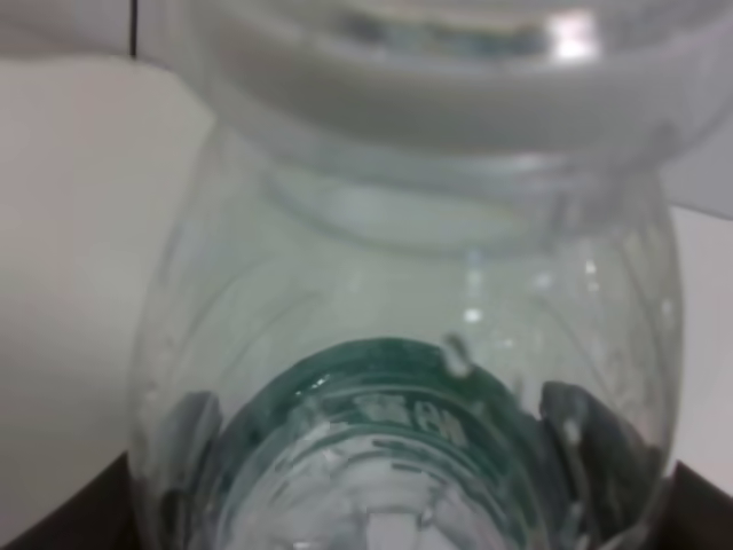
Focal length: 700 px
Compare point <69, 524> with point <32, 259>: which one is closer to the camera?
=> point <69, 524>
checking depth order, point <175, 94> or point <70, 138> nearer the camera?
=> point <70, 138>
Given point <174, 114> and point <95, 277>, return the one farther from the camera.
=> point <174, 114>
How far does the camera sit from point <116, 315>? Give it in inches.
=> roughly 9.7 inches
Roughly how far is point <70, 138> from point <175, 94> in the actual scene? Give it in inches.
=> roughly 2.4 inches
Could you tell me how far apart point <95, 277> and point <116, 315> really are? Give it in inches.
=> roughly 0.7 inches
